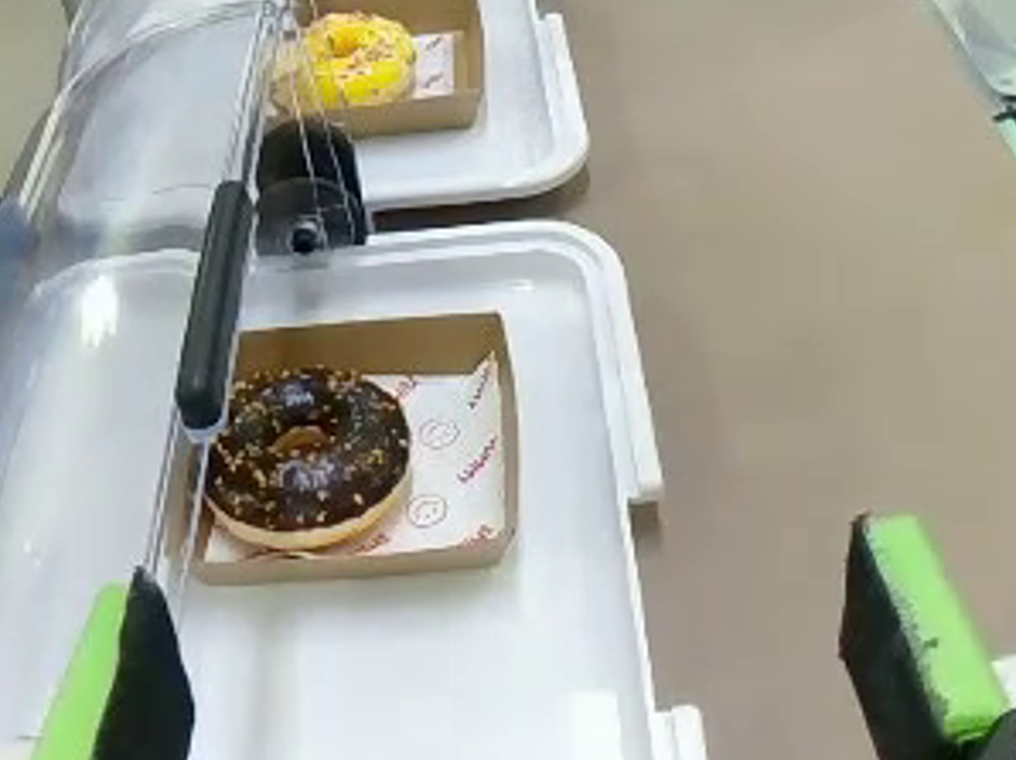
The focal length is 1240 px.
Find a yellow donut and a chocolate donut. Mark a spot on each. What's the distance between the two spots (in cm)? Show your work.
Yellow donut: at (356, 59), depth ≈ 75.3 cm
Chocolate donut: at (311, 444), depth ≈ 51.9 cm
Offset in the image plane ≈ 19.3 cm
Depth offset = 75.3 - 51.9 = 23.4 cm
Straight-line distance = sqrt(offset in the image plane^2 + depth offset^2) = sqrt(19.3^2 + 23.4^2) = 30.3 cm
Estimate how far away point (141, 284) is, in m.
0.626
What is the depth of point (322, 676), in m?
0.455
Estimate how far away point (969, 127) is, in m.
0.682
